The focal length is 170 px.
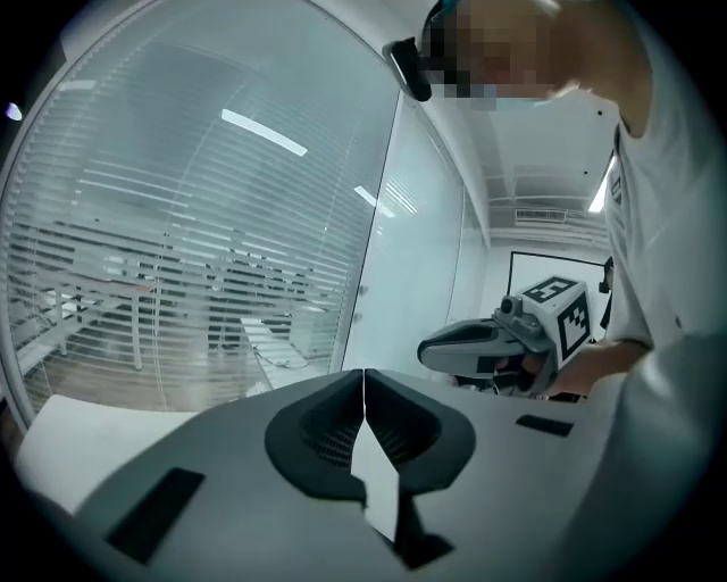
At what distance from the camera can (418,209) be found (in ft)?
2.693

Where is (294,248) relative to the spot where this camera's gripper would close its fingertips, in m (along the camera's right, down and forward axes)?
(-0.193, -0.160, 0.313)

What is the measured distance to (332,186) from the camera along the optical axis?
465 mm

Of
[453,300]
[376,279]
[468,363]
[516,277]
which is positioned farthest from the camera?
[453,300]

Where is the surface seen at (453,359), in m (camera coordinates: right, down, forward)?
(0.091, 0.073, 0.157)

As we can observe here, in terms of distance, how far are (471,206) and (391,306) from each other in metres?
1.794

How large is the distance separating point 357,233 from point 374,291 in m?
0.228

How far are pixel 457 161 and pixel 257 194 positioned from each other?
1621 mm

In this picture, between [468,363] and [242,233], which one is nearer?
[468,363]

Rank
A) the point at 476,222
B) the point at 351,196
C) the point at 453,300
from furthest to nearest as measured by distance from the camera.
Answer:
the point at 476,222 → the point at 453,300 → the point at 351,196

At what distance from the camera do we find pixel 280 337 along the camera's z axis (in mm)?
429

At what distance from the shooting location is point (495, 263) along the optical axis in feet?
10.169

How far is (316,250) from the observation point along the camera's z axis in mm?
470

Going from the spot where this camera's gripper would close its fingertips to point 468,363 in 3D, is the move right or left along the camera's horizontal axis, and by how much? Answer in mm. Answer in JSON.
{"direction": "right", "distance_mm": 95}

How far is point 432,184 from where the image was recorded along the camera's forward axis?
90.8 centimetres

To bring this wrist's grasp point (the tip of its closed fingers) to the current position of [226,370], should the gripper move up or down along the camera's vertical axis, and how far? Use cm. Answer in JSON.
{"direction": "down", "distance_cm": 14.6}

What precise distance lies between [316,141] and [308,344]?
609 millimetres

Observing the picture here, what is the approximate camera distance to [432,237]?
974 mm

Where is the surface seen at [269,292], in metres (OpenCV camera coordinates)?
(-0.239, 0.009, 0.395)

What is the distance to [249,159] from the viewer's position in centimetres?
29.4

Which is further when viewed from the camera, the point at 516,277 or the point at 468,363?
the point at 516,277

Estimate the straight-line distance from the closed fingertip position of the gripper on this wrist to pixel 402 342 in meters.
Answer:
0.846

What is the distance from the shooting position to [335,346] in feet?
1.869

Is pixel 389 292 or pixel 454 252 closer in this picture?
pixel 389 292

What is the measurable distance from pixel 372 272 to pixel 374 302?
4.87 inches

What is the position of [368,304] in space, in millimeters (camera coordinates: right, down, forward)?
(11, 56, 643)

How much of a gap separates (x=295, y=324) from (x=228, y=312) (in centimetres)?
18.0
